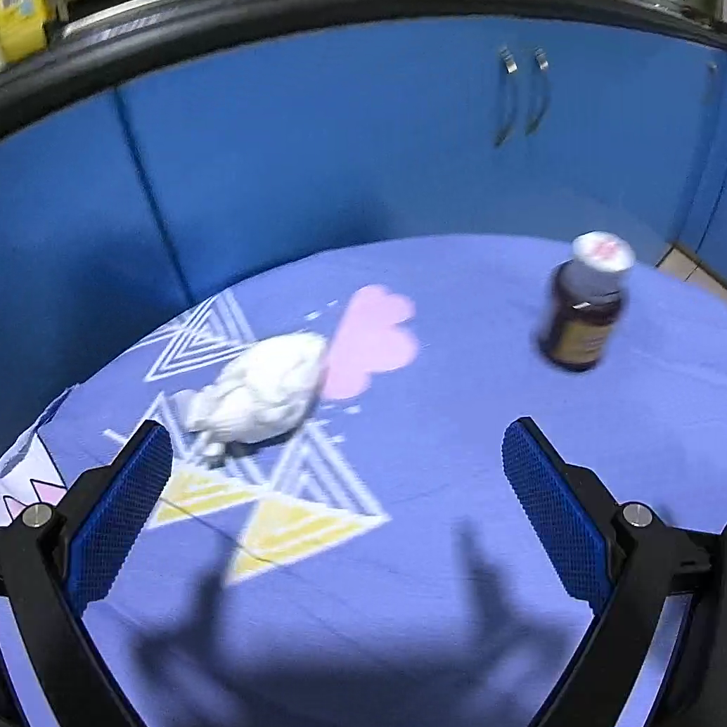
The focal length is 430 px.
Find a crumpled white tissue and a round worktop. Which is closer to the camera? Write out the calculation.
Crumpled white tissue: at (261, 395), depth ~ 19.1 cm
Round worktop: at (408, 564), depth ~ 15.4 cm
Comparison: 15.4 < 19.1
Answer: round worktop
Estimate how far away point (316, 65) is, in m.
0.278
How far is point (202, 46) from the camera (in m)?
0.232
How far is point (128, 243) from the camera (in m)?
0.290
